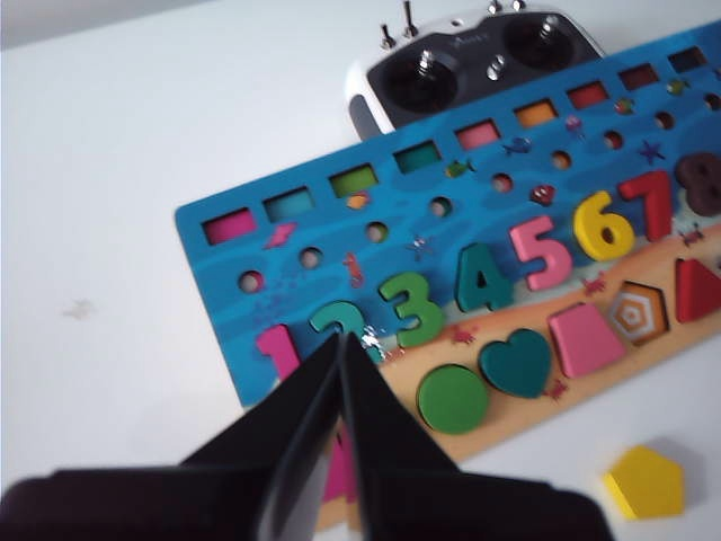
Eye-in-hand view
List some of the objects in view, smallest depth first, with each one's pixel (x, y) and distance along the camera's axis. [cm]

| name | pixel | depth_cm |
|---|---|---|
| yellow pentagon block | [643, 482] | 23.9 |
| green circle block | [451, 399] | 24.8 |
| teal heart block | [519, 365] | 25.5 |
| green number three | [430, 318] | 25.7 |
| pink trapezoid block | [585, 342] | 26.0 |
| blue wooden puzzle board | [279, 248] | 26.0 |
| pink number five | [527, 247] | 26.6 |
| red triangle block | [697, 289] | 27.3 |
| yellow number six | [602, 236] | 27.6 |
| white remote controller | [432, 68] | 31.7 |

